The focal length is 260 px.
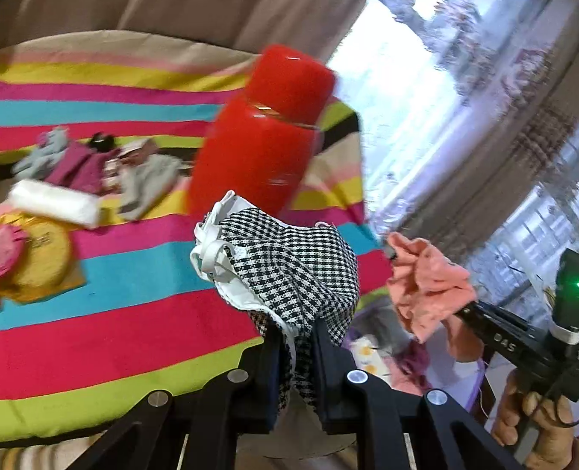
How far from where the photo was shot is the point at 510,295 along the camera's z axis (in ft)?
3.834

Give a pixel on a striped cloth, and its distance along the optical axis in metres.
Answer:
(119, 337), 0.191 metres

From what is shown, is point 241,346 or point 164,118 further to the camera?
point 164,118

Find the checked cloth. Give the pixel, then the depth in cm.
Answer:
(294, 268), 11.5 cm

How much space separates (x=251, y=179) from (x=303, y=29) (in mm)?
515

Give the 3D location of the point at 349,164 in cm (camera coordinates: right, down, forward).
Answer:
(11.3, -13.5, 48.3)

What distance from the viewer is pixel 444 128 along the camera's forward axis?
1126mm

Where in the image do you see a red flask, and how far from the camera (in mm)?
(256, 153), 241 mm

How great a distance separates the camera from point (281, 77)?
0.207 m

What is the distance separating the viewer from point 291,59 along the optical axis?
20.0 centimetres

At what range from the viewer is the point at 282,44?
1.772 ft

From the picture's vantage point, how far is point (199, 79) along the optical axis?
0.524m

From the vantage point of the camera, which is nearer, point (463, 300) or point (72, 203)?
point (463, 300)

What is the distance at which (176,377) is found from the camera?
194 mm

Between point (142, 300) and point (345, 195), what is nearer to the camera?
point (142, 300)

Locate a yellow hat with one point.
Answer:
(43, 255)

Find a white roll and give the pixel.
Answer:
(56,204)

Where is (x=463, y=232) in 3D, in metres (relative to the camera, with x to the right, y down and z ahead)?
(1.167, -0.038, 1.504)

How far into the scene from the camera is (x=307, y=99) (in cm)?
22.5

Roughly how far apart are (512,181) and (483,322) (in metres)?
1.654

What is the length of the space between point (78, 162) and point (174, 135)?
0.215m

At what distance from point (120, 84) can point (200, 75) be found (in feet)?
0.629
